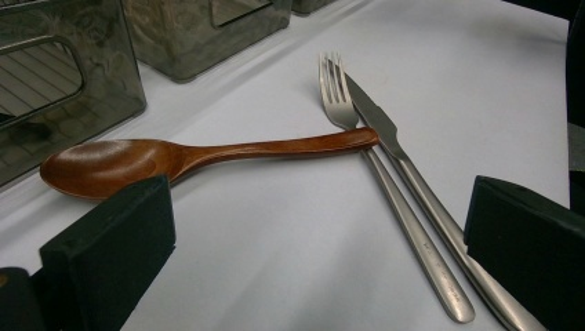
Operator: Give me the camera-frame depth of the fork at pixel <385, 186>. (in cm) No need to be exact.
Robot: 18cm
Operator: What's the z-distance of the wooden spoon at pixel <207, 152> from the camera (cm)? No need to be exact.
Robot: 17cm
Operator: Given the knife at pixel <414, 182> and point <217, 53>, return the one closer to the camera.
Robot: the knife at pixel <414, 182>
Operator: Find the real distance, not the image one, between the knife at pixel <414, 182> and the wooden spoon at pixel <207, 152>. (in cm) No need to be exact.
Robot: 12cm
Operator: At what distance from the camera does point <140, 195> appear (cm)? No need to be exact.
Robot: 7cm
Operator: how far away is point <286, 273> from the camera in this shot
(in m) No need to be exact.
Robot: 0.14m
